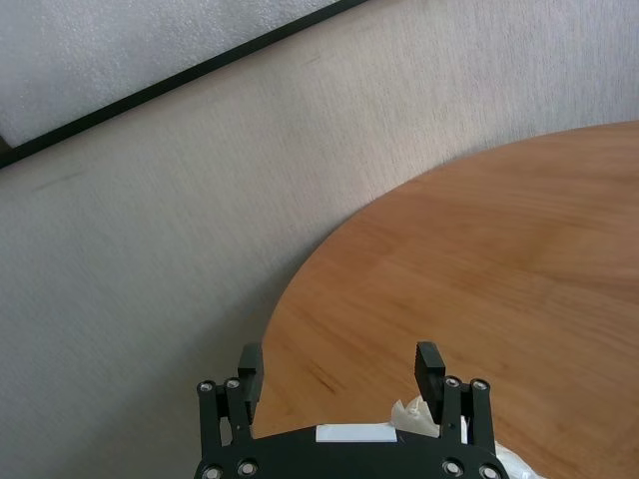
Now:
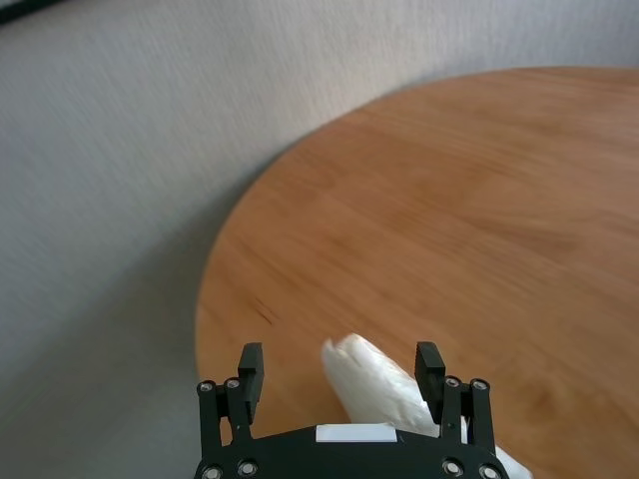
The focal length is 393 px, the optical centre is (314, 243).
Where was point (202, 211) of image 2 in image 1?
[261, 285]
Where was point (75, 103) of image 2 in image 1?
[152, 185]
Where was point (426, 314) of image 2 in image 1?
[511, 377]
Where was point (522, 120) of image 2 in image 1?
[588, 174]
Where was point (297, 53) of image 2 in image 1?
[349, 132]
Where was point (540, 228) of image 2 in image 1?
[634, 277]
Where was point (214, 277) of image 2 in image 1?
[273, 346]
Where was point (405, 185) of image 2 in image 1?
[469, 244]
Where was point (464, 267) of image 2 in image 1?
[548, 324]
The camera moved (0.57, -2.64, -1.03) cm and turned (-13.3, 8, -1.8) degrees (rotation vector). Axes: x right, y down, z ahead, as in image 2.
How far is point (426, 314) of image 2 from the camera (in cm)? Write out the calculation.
In image 1: (511, 377)
Lens distortion: small
With the camera's turn undone = (511, 377) rotated by (13.3, -8, 1.8) degrees = (436, 281)
Shift in y = 281 - 314 = -33 px
Pixels from centre = 281 - 243 = 38 px
Depth = (focal length * move down - pixels from centre * move ahead) / shift = (393 * (-2.64) - 38 * (-1.03)) / (-33) = (-1037.52 - (-39.14)) / (-33) = -998.38 / (-33) = 30.3 cm
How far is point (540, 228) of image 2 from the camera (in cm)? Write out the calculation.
In image 1: (634, 277)
Lens distortion: small
With the camera's turn undone = (634, 277) rotated by (13.3, -8, 1.8) degrees = (553, 195)
Shift in y = 195 - 228 = -33 px
Pixels from centre = 195 - 243 = -48 px
Depth = (focal length * move down - pixels from centre * move ahead) / shift = (393 * (-2.64) - (-48) * (-1.03)) / (-33) = (-1037.52 - 49.44) / (-33) = -1086.96 / (-33) = 32.9 cm
